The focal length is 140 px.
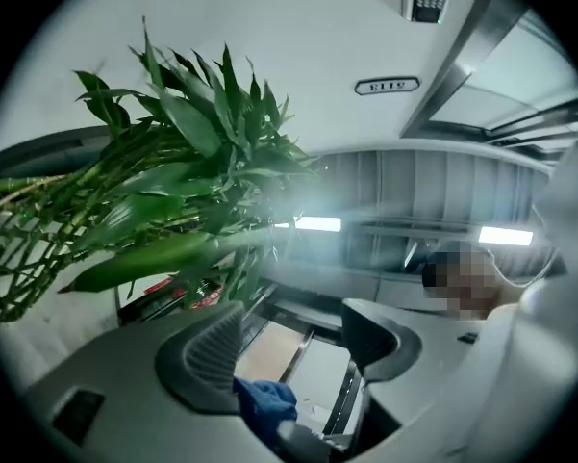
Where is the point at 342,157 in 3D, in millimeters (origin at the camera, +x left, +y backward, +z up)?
(-750, -1824, 1041)

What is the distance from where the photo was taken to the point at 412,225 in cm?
161.3

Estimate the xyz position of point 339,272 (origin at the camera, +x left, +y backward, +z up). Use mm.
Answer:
(-759, -2092, -634)

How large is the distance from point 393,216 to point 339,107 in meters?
1.698

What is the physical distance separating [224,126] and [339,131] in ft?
3.608

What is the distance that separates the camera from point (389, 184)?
1.638 metres

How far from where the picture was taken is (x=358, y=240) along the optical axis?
2.086 m

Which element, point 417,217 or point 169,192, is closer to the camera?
point 169,192

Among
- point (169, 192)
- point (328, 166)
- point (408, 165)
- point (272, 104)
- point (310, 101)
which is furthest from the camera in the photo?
point (328, 166)

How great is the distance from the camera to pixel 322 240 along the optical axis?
7.847 feet

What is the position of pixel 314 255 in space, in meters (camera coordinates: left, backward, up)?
(-0.466, -2.560, -0.435)

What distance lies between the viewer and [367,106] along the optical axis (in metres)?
0.537

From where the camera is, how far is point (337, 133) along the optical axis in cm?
98.9

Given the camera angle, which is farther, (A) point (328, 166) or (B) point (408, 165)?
(A) point (328, 166)

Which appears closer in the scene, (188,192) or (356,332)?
(356,332)

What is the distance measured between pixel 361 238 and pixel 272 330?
2406 millimetres

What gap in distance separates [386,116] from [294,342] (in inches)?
126.76

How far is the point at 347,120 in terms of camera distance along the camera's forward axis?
2.430 ft

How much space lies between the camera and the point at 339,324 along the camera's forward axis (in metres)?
2.173

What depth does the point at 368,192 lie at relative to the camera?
181.4 centimetres

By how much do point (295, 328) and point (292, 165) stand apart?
3.004 metres

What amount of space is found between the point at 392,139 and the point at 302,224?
1568 millimetres

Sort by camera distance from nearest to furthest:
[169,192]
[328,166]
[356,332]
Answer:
[356,332], [169,192], [328,166]
